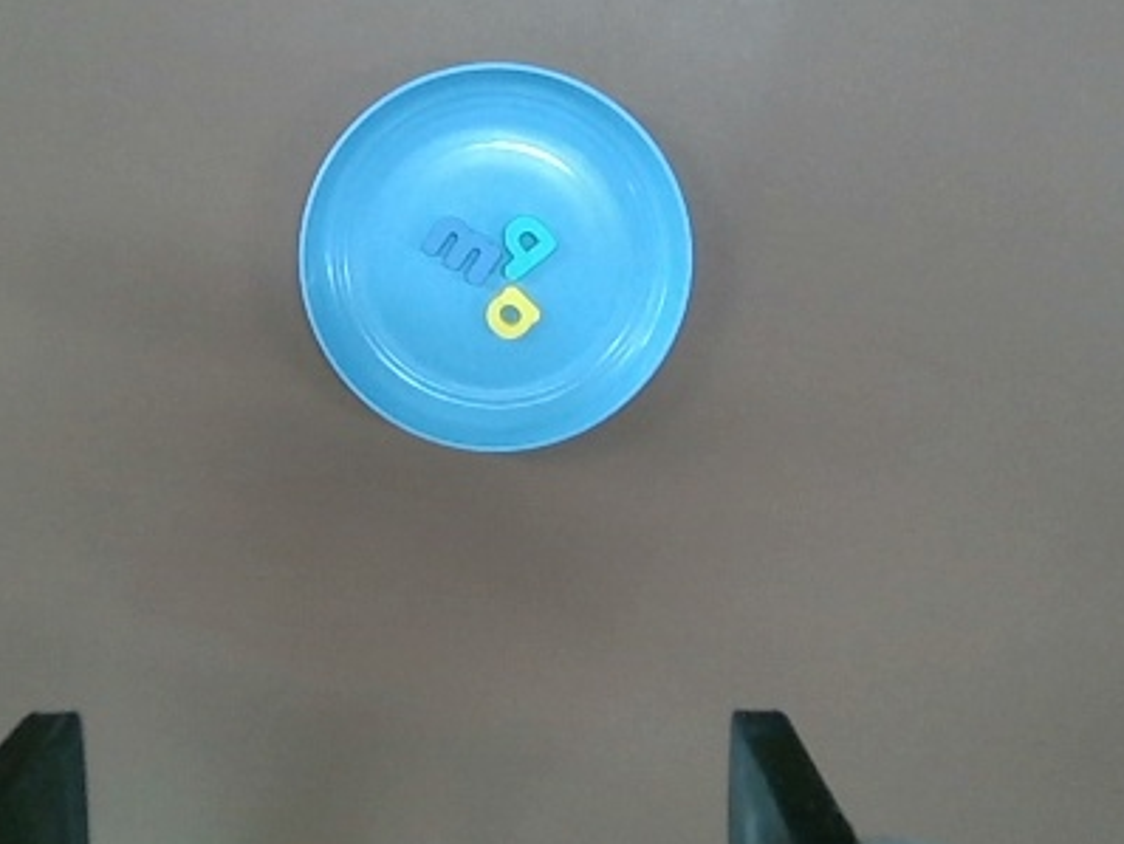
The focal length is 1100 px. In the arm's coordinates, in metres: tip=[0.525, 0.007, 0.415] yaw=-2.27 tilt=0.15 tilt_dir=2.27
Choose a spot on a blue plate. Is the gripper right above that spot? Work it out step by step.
Blue plate: at (492, 224)
Where the gripper would land: (480, 254)
Error right in the picture ≈ 0.006 m
Error up in the picture ≈ 0.016 m
Picture right, in the arm's axes = (cos(yaw), sin(yaw)) = (cos(-2.27), sin(-2.27)) = (-0.644, -0.765)
Picture up, in the arm's axes = (-sin(yaw), cos(yaw)) = (0.765, -0.644)
Move = error right * picture right + error up * picture up = 0.006 * (-0.644, -0.765) + 0.016 * (0.765, -0.644) = (0.008, -0.015) m
Goal = tip + move = (0.525, 0.007) + (0.008, -0.015) = (0.533, -0.008) m
Distance to move = sqrt(0.008^2 + (-0.015)^2) = 0.017 m
Lined up (within 0.02 m)? 0.017 < 0.02, so yes
